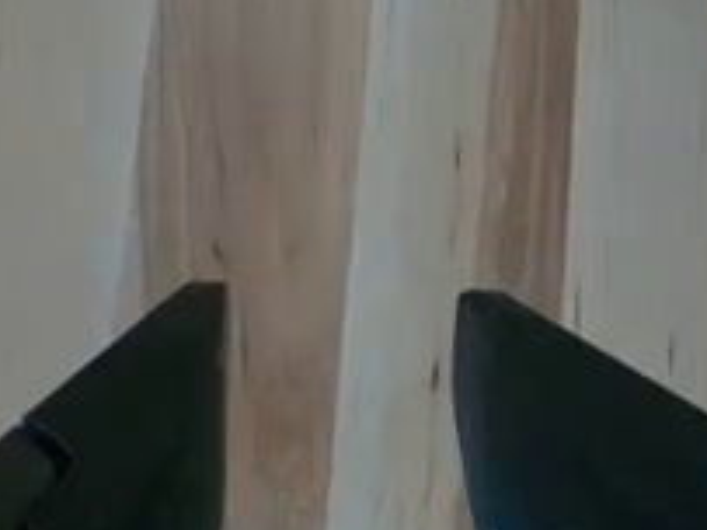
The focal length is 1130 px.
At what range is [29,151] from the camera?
216 millimetres

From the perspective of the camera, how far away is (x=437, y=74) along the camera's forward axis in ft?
0.767

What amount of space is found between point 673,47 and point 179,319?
179 millimetres

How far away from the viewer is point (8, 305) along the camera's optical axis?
21.3cm

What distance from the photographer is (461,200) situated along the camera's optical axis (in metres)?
0.233

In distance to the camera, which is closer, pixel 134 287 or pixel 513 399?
pixel 513 399

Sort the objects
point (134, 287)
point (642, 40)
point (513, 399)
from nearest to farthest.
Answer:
1. point (513, 399)
2. point (134, 287)
3. point (642, 40)

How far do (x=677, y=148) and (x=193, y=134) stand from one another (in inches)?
4.03

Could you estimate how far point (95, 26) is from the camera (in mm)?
220

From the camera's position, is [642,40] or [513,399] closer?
[513,399]

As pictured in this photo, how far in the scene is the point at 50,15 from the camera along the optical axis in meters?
0.218

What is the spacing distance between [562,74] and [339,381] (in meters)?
0.080

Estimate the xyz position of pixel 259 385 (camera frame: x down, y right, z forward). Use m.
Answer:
(0.023, -0.019, 0.222)

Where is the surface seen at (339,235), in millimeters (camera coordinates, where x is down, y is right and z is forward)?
(-6, -3, 227)

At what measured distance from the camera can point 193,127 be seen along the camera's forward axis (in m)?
0.223

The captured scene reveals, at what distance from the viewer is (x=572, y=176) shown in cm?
23.8

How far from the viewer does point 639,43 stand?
0.243 m

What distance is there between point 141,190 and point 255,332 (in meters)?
0.036

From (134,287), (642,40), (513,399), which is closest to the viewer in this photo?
(513,399)

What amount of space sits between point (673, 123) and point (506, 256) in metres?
0.047

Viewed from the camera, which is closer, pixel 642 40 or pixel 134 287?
pixel 134 287

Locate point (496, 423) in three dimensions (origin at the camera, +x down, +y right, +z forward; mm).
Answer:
(13, 12, 96)

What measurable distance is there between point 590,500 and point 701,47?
0.618ft
